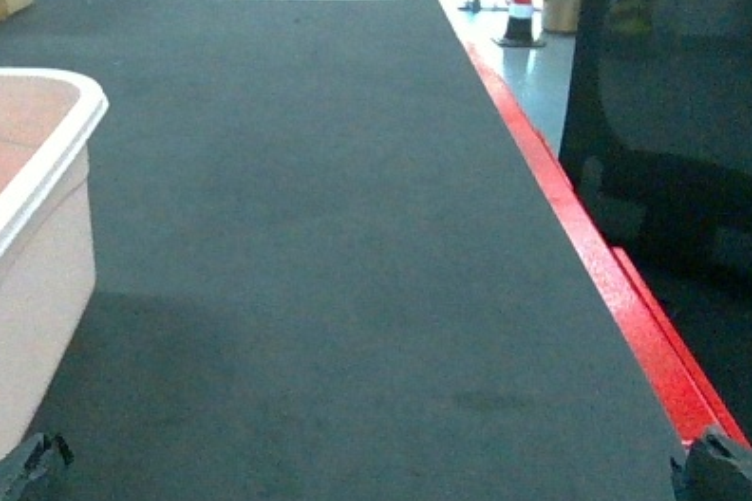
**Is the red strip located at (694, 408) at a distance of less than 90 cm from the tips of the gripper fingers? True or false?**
True.

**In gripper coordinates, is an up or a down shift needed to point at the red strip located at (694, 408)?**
Down.

